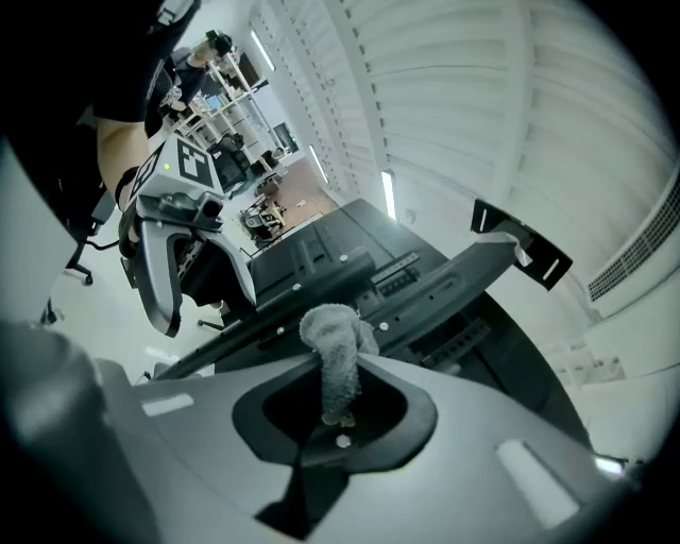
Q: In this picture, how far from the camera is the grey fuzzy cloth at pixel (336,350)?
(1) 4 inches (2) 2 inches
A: (1)
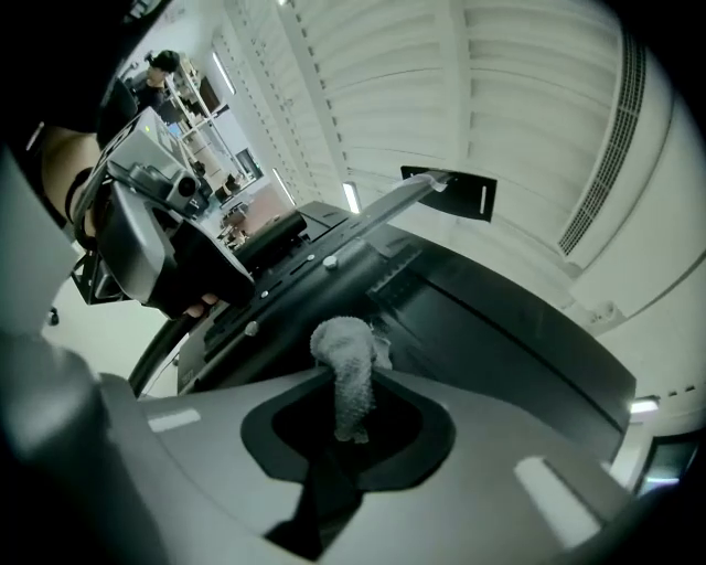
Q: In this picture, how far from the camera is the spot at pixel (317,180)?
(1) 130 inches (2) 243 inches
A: (1)
